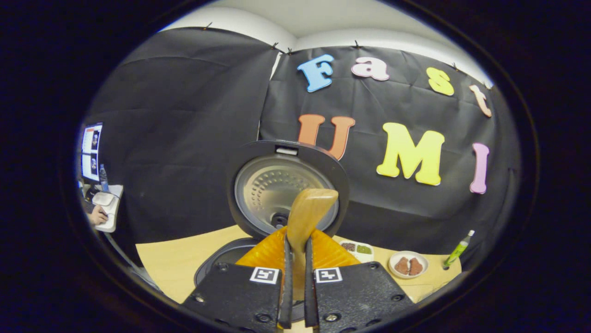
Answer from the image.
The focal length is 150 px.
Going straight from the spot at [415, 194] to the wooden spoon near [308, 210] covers 71.5 cm.
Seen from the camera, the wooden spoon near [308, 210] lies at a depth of 10.6 cm.
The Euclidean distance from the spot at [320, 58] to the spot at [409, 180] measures 100.9 cm.
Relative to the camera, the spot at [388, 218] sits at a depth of 58.9 cm.
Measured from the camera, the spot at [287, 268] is 7.2 cm away.
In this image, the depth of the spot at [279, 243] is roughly 10.7 cm.
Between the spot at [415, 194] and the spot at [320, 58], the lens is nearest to the spot at [415, 194].
